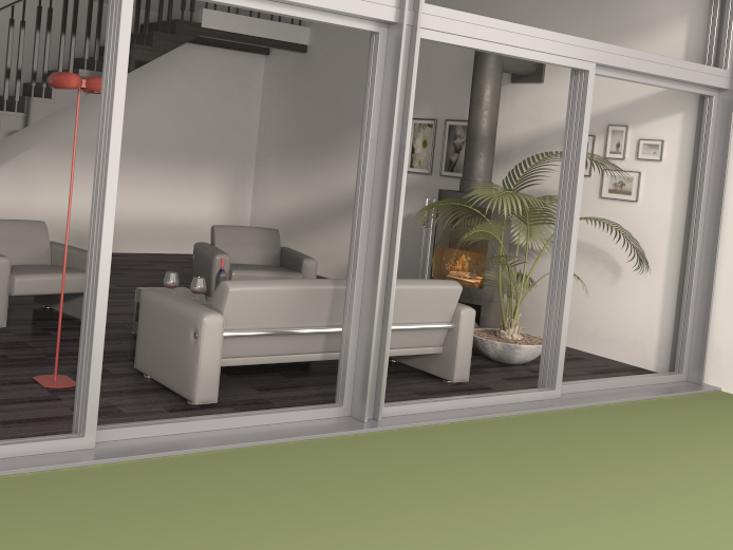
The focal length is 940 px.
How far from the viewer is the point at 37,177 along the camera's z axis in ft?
34.8

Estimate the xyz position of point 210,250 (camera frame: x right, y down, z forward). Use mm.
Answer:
(-1355, -210, 8088)

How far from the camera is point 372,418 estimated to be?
536 centimetres

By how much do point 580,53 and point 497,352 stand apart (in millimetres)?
2388

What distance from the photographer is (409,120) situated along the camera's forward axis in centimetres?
511

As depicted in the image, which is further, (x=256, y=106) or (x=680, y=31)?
(x=256, y=106)

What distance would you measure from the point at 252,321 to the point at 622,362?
373cm

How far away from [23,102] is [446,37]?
584 cm

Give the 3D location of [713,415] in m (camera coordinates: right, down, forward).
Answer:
(2.27, 0.91, 6.43)

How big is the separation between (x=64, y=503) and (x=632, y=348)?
528 cm

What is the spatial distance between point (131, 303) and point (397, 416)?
3.52m

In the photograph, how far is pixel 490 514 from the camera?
13.7ft

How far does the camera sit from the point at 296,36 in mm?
11296

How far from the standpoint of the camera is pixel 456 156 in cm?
936

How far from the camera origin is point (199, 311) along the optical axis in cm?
519

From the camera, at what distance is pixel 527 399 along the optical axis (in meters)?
6.14

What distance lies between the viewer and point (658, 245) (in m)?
7.61

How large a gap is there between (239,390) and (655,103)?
4.17 m

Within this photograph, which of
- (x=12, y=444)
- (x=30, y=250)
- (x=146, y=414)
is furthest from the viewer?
(x=30, y=250)

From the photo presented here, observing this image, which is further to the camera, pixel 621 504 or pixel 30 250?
pixel 30 250

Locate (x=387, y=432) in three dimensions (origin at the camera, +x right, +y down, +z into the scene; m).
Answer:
(0.11, 0.85, 5.20)

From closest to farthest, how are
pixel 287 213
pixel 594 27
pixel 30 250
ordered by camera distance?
pixel 30 250 < pixel 594 27 < pixel 287 213

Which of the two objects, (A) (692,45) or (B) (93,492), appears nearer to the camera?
(B) (93,492)
